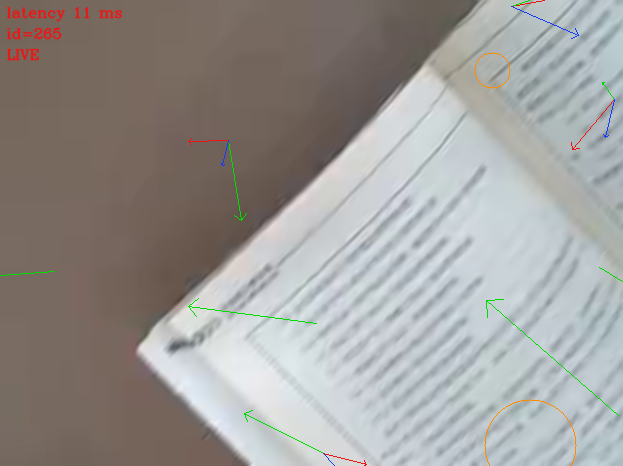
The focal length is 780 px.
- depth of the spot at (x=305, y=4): 0.32 m
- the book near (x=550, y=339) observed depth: 0.30 m
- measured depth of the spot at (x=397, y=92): 0.30 m
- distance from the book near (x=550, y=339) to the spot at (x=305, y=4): 0.16 m
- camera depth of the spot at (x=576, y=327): 0.30 m
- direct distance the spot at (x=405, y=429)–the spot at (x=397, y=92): 0.13 m
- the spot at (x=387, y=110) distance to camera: 0.29 m
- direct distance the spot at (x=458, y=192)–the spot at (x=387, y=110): 0.04 m
